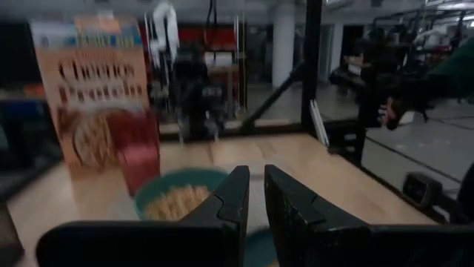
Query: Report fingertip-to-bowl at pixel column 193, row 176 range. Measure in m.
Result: 0.319m from the fingertips.
